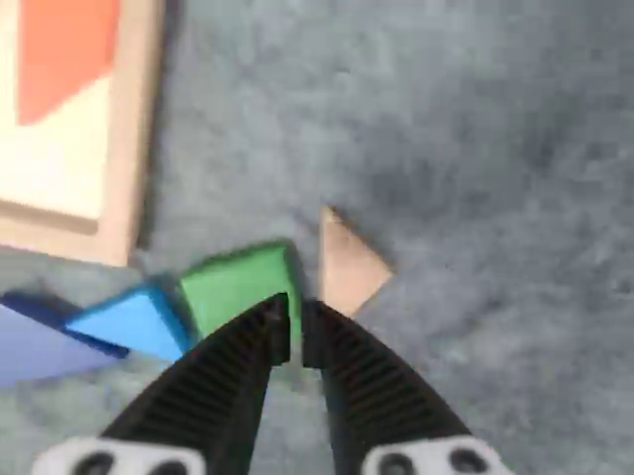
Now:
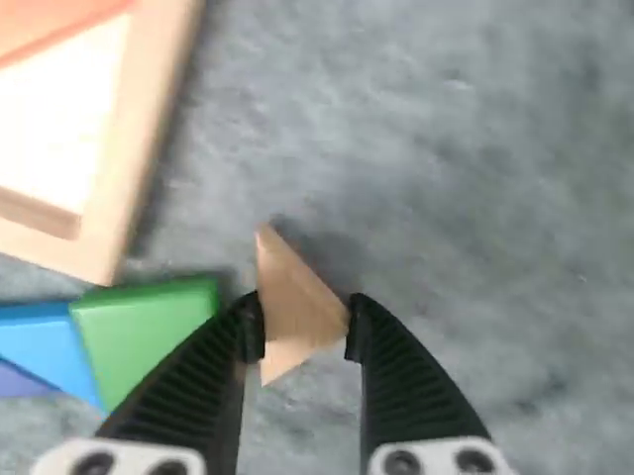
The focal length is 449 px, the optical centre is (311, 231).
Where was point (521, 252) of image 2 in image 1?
[430, 193]
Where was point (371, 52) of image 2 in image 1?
[281, 66]
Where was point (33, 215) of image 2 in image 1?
[66, 223]
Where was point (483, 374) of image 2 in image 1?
[432, 300]
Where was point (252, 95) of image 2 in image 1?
[205, 111]
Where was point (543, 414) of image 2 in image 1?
[492, 328]
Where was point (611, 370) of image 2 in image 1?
[536, 279]
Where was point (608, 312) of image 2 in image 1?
[515, 229]
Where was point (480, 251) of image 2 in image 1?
[399, 197]
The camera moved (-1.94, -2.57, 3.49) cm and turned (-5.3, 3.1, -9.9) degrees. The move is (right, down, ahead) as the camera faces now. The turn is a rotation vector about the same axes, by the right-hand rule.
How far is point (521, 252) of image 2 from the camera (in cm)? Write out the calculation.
Match in image 1: (430, 193)
Lens distortion: small
Without the rotation = (430, 193) rotated by (5.3, -3.1, 9.9) degrees = (414, 171)
Shift in x = 414 - 521 = -107 px
Pixels from centre = 414 - 311 = 103 px
Depth = (focal length * move right - pixels from centre * move ahead) / shift = (449 * (-1.94) - 103 * 3.49) / (-107) = (-871.06 - 359.47) / (-107) = -1230.53 / (-107) = 11.5 cm
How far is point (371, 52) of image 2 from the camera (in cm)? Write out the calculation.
Match in image 1: (281, 66)
Lens distortion: small
Without the rotation = (281, 66) rotated by (5.3, -3.1, 9.9) degrees = (289, 12)
Shift in x = 289 - 371 = -82 px
Pixels from centre = 289 - 311 = -22 px
Depth = (focal length * move right - pixels from centre * move ahead) / shift = (449 * (-1.94) - (-22) * 3.49) / (-82) = (-871.06 - (-76.78)) / (-82) = -794.28 / (-82) = 9.7 cm
